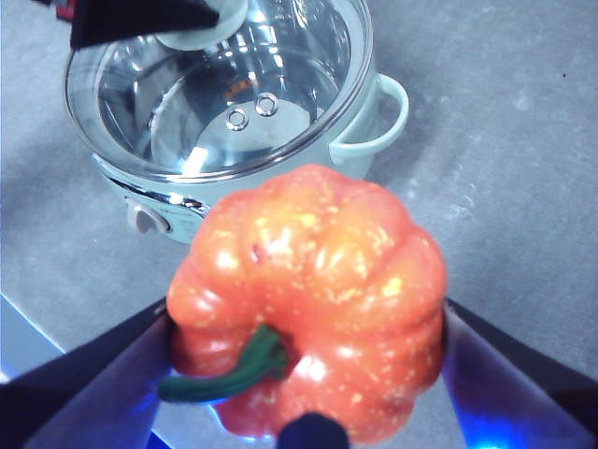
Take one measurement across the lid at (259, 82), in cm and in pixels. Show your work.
Physical span ≈ 22.5 cm
Opposite edges: (83, 135), (371, 49)
Apparent span = √((371 − 83)² + (135 − 49)²) = 301 px
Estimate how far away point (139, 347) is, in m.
0.106
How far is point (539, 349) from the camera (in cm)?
32.9
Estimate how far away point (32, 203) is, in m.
0.459
